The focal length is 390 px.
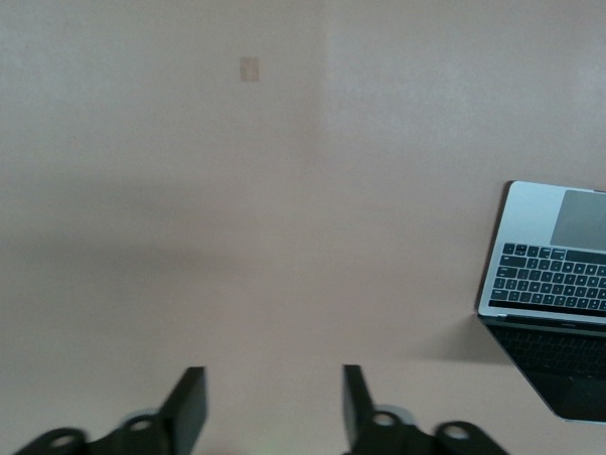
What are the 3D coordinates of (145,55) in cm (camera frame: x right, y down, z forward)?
(-20.3, -22.1, 50.3)

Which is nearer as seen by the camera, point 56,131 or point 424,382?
point 56,131

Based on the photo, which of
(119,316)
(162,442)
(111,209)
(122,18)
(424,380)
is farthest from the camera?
(424,380)

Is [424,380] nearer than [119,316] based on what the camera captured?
No

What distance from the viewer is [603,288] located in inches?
23.65

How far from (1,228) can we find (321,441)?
59.7cm

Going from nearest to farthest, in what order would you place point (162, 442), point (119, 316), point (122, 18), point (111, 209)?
point (162, 442) < point (122, 18) < point (111, 209) < point (119, 316)

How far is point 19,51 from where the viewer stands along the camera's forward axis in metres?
0.496

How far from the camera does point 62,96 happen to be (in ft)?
1.673

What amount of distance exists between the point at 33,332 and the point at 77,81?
38.1 cm

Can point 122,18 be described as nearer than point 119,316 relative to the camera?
Yes

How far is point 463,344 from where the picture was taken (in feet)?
2.030

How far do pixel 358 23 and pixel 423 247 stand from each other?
0.318m

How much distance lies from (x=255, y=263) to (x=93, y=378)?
0.327 m

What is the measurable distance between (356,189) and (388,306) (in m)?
0.188

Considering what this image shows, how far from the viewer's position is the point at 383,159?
0.545m

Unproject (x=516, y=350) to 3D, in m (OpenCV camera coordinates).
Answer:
(0.292, 0.169, 0.527)

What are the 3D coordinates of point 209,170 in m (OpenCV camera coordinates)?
(-0.129, -0.078, 0.540)

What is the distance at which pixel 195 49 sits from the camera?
1.653 ft

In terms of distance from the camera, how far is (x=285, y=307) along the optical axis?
59.2 centimetres

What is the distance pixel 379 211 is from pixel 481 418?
1.341ft

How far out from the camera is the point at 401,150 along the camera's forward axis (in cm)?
54.3

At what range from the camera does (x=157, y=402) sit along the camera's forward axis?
623mm
